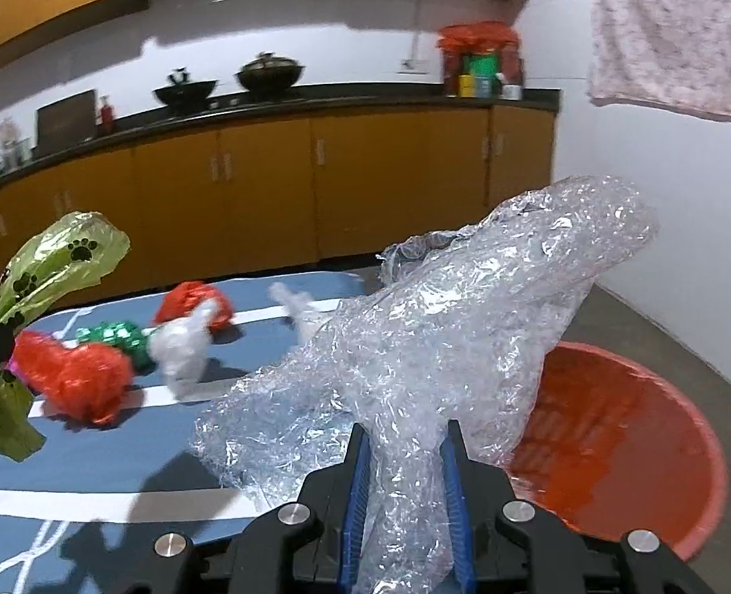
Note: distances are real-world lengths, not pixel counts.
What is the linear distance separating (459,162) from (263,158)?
856mm

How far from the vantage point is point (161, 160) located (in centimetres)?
148.3

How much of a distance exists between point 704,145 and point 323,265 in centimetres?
164.8

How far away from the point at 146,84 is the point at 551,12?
82.81 inches

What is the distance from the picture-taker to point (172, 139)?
4.790 feet

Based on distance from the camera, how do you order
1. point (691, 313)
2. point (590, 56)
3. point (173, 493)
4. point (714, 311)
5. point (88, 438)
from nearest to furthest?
1. point (173, 493)
2. point (88, 438)
3. point (714, 311)
4. point (691, 313)
5. point (590, 56)

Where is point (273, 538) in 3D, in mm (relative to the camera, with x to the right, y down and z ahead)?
(-18, 44, 65)

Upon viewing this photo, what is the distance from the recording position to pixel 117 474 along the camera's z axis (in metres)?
0.259

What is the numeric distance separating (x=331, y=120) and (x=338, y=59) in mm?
665

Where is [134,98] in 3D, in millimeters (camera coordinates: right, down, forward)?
(-1255, -1080, 1765)

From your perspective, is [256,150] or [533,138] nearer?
[256,150]

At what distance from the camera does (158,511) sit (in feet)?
0.756

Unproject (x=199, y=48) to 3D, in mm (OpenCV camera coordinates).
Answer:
(-901, -1318, 1752)

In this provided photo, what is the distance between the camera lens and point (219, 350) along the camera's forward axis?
16.34 inches

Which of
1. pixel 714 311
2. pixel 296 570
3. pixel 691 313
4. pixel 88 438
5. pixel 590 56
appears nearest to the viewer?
pixel 296 570

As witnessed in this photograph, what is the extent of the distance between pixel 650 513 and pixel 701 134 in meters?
1.335

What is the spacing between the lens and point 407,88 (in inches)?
81.90

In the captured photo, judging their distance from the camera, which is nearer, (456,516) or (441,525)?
(456,516)

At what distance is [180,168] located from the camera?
1.517m

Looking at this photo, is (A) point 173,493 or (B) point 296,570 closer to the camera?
(B) point 296,570

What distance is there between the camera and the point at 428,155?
1.725 metres

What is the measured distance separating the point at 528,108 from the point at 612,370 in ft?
5.691

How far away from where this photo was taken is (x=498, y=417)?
11.6 cm
